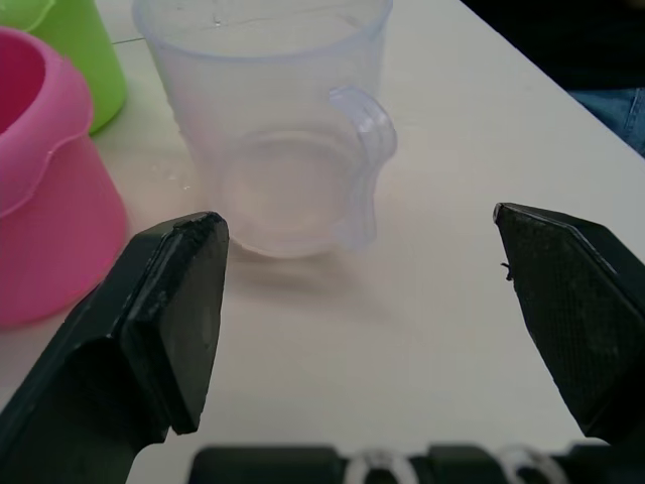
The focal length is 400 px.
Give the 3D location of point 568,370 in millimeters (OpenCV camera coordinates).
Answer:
(43, 23, 69)

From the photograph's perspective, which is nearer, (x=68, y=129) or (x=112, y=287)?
(x=112, y=287)

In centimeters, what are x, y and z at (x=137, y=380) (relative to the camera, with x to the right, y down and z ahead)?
(-2.6, 2.0, 5.6)

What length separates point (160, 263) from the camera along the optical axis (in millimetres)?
63

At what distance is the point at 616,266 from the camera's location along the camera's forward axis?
0.201 feet

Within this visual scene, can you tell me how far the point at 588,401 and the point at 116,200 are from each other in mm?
204

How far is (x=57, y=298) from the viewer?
17.3 centimetres

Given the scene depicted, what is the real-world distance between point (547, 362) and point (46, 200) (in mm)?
163

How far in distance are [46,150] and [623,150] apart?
30.5 cm

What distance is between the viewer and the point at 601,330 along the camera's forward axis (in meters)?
0.061

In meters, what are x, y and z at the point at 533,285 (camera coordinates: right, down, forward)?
(0.043, 0.010, 0.081)

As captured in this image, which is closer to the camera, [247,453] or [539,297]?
[247,453]

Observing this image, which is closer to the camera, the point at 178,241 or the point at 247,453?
the point at 247,453

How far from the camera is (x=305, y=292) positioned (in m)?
0.183

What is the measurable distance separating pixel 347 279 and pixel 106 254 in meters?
0.116

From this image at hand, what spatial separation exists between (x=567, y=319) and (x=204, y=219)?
0.073 m

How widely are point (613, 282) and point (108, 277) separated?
0.077 metres

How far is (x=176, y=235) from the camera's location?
0.071 metres

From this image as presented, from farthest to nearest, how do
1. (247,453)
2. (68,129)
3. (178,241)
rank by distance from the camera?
(68,129), (178,241), (247,453)

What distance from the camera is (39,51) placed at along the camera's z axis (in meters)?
0.156

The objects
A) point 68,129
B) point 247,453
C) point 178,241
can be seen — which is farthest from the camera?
point 68,129

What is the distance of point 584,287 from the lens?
0.212ft

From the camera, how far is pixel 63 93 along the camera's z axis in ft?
0.474
